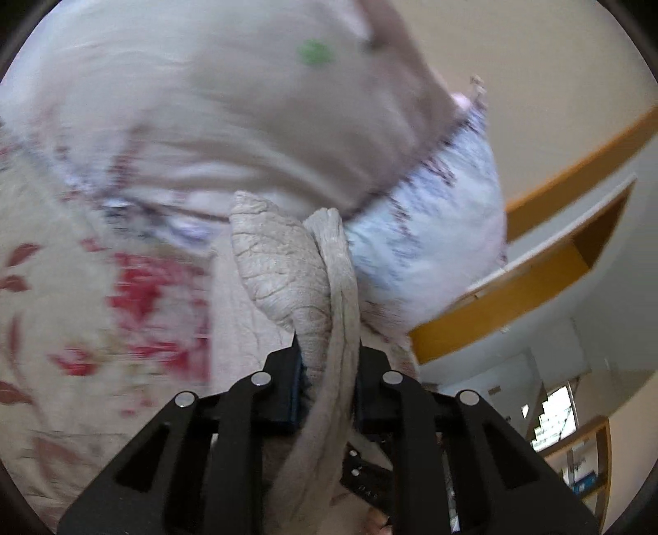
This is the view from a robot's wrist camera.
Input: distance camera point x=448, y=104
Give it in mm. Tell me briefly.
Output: Estimated at 214 millimeters.
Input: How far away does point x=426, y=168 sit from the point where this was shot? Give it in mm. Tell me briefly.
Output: I'd say 307 millimeters.
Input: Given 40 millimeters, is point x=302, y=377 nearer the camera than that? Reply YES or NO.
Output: NO.
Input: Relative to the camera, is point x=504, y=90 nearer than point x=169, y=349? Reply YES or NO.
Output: NO.
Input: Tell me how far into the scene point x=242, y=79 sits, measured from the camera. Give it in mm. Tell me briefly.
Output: Depth: 117 millimeters.
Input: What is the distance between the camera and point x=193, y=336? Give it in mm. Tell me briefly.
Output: I'd estimate 190 millimeters.
